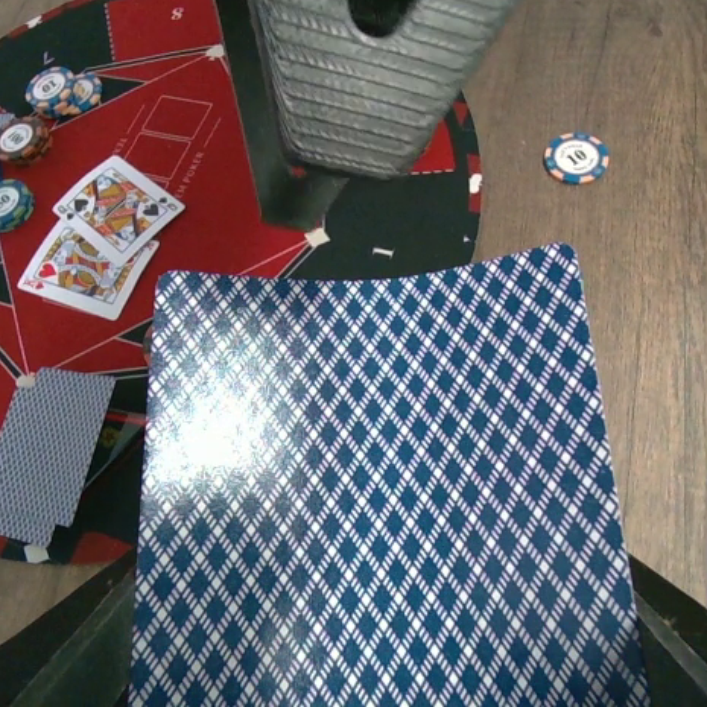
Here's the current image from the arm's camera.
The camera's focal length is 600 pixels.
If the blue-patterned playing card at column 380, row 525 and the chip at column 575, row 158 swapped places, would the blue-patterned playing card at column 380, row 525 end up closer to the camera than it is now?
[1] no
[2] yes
1
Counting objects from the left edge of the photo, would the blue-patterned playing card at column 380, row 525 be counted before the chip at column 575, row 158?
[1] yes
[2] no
1
